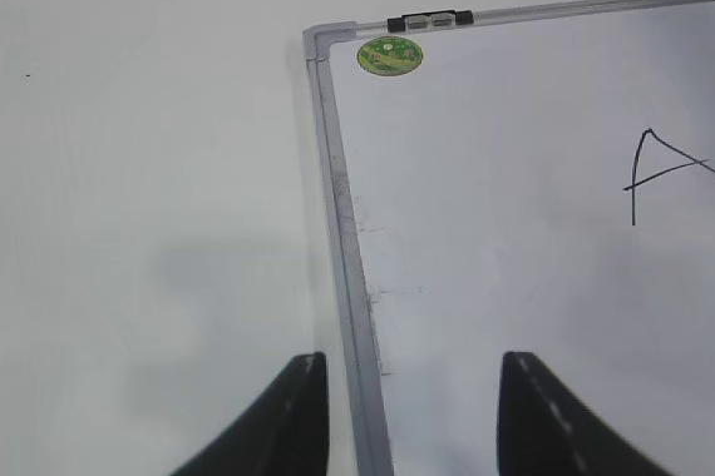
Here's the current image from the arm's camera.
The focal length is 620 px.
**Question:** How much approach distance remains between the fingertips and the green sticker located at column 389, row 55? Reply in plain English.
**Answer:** Looks like 44.0cm.

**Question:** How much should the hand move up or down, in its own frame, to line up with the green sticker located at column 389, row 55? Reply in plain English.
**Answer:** Around 3.0cm up, I think.

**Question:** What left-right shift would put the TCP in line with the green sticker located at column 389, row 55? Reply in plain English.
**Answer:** 1.6cm to the left, approximately.

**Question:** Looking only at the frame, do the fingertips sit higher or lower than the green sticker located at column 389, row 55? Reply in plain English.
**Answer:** The fingertips are lower in the frame.

